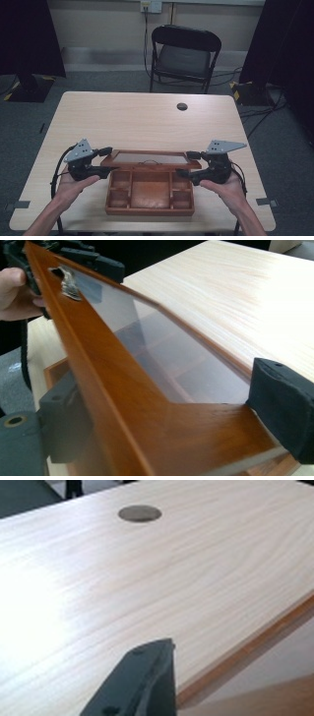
**Question:** Distance of the round grommet near x=141, y=513 relative to the spot at pixel x=152, y=502? No need to be exact. Use a full sentence.
**Answer:** A straight line from the spot at pixel x=152, y=502 to the round grommet near x=141, y=513 would be 0.04 meters long.

**Question:** Checking: how far is the round grommet near x=141, y=513 from my camera right now? No need to be exact. Use a full sentence.
**Answer:** The round grommet near x=141, y=513 has a depth from the camera of 0.52 meters.

**Question:** Quick one: the spot at pixel x=168, y=496 or the spot at pixel x=14, y=607, which is farther out from the camera? Use a full sentence.
**Answer:** Of the spot at pixel x=14, y=607 and the spot at pixel x=168, y=496, the more remote from the camera is the spot at pixel x=168, y=496.

